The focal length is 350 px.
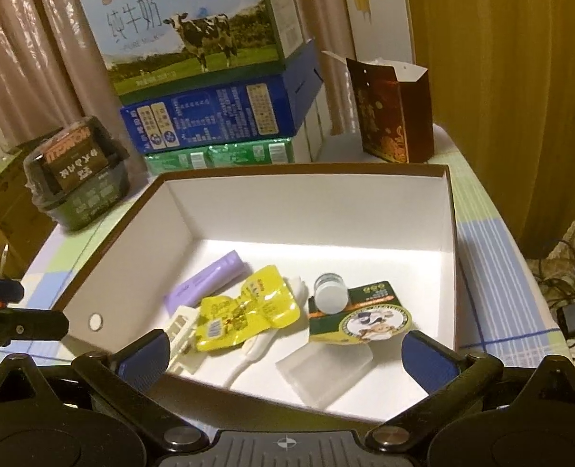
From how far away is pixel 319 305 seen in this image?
33.8cm

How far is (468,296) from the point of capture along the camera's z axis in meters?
0.337

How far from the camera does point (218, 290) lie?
423mm

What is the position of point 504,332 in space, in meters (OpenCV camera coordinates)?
(0.214, 0.095, 0.293)

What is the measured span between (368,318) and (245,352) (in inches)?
4.97

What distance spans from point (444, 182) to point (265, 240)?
9.32 inches

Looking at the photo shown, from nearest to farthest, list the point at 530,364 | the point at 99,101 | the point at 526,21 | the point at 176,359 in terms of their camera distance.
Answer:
the point at 530,364 < the point at 176,359 < the point at 526,21 < the point at 99,101

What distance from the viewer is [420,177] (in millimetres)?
330

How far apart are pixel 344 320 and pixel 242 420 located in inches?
5.31

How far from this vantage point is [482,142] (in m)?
0.639

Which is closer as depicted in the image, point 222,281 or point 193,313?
point 193,313

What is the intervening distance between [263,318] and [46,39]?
5.352 feet

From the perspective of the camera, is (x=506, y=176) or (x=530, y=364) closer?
(x=530, y=364)

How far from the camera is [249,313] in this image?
1.187 ft

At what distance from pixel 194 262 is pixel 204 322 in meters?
0.120

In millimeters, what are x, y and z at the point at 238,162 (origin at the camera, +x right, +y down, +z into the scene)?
(-71, -104, 510)

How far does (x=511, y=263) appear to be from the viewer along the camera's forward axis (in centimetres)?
35.0

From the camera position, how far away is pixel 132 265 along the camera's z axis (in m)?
0.391

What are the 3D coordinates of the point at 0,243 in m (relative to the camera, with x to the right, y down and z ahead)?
(-1.023, 0.022, 0.962)

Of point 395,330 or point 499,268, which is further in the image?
point 499,268

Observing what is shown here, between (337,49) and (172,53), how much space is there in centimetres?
102.1

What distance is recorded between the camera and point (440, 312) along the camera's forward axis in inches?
12.83

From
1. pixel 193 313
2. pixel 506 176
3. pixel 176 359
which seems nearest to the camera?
pixel 176 359
